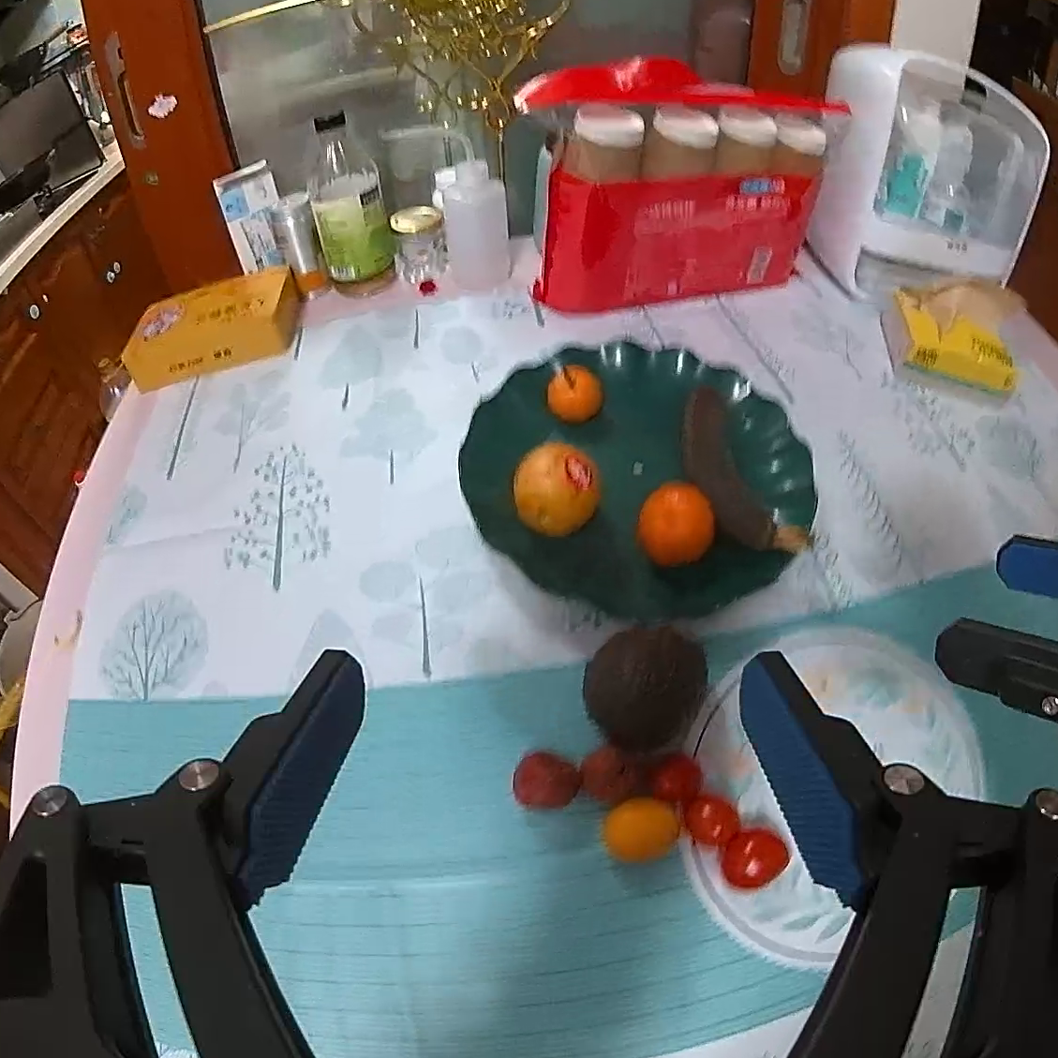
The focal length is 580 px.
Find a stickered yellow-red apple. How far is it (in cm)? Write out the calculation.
Location: (556, 488)
Edge pixels: (556, 442), (556, 537)
Apparent size = 537 - 442 = 95 px
Actual size ≈ 5.6 cm
Distance = focal length × actual size / apparent size = 580 × 5.6 / 95 = 34.2 cm
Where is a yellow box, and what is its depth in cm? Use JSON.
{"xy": [216, 329], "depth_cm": 45.9}
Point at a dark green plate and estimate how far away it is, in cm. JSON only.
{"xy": [643, 427], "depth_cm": 41.7}
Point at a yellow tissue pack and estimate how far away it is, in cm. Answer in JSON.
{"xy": [957, 343], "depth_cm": 42.0}
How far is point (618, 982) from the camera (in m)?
0.209
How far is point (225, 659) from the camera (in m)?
0.315
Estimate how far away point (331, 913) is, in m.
0.229
